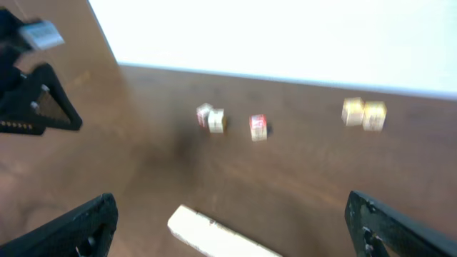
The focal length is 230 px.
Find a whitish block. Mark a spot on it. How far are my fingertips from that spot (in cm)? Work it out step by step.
Where the fingertips would meet: pixel (225, 212), depth: about 9.5 cm
Whitish block: pixel (353, 106), depth: about 42.4 cm
Ahead = object depth - fingertip depth = 42.4 - 9.5 = 32.9 cm
Right of the fingertips: about 23.3 cm
Down from the fingertips: about -7.4 cm
Total distance = sqrt(ahead^2 + right^2 + down^2) = sqrt(32.9^2 + 23.3^2 + (-7.4)^2) = 41.0 cm
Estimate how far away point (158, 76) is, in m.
0.810
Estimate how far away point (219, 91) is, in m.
0.634
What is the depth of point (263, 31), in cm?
56.2
